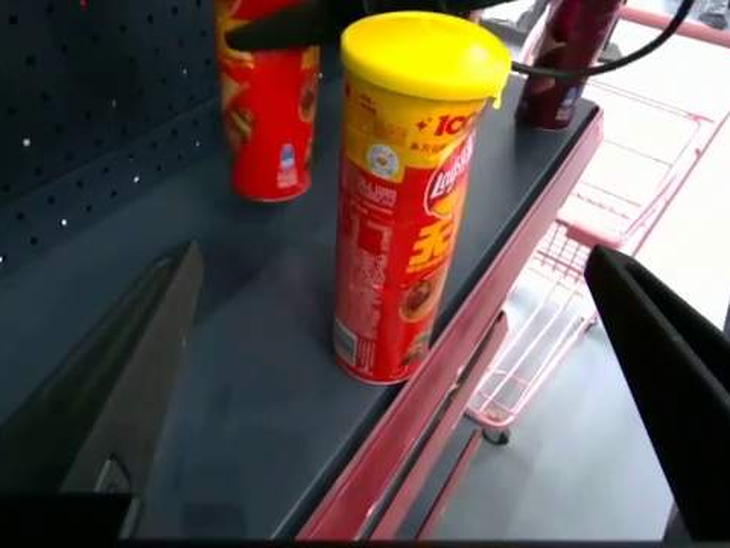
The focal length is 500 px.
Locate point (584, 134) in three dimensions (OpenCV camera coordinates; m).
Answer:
(0.261, -0.165, 0.596)

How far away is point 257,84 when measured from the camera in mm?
334

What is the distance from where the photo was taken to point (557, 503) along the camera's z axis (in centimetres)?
122.5

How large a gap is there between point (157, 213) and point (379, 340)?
0.255 metres

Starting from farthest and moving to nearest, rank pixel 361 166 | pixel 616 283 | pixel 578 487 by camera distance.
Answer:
pixel 578 487 > pixel 361 166 > pixel 616 283

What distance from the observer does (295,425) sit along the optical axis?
30.8 centimetres

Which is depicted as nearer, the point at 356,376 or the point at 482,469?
the point at 356,376

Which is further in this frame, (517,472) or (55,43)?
(517,472)

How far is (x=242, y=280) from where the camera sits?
392mm

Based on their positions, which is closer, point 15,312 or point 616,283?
point 616,283

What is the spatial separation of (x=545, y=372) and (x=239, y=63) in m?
1.278

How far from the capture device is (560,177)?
53.9cm

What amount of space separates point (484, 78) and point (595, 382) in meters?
1.483

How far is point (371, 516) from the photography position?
31.9cm

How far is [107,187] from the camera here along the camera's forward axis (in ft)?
1.394

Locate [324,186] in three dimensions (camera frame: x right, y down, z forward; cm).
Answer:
(-4.0, -8.5, 48.9)

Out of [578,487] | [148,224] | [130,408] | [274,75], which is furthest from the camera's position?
[578,487]

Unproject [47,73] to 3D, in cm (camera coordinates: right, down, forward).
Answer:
(-22.4, -14.1, 34.7)

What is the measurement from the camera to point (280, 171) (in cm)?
37.9

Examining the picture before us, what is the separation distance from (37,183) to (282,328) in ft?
0.713

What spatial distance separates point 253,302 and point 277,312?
2.2cm

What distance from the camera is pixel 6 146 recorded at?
1.129 ft

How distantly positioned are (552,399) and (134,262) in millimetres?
1312
